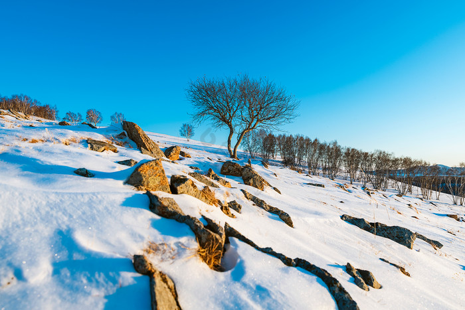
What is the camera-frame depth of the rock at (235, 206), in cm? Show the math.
Edge pixels: (227, 202), (240, 211)
Real span parallel to the image plane ≈ 31.6 cm
Apparent span = sqrt((240 - 227)^2 + (211 - 202)^2) = 16 px
Focal length ≈ 180 px
Distance = focal length * real span / apparent span = 180 * 31.6 / 16 = 355.5 cm
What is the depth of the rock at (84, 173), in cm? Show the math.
Edge pixels: (74, 170), (94, 176)
Real span parallel to the image plane ≈ 34.8 cm
Apparent span = sqrt((94 - 74)^2 + (176 - 170)^2) = 21 px
Distance = focal length * real span / apparent span = 180 * 34.8 / 21 = 298.3 cm
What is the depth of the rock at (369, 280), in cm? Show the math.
Edge pixels: (357, 269), (381, 287)
Real span parallel to the image plane ≈ 41.9 cm
Apparent span = sqrt((381 - 357)^2 + (287 - 269)^2) = 30 px
Distance = focal length * real span / apparent span = 180 * 41.9 / 30 = 251.4 cm
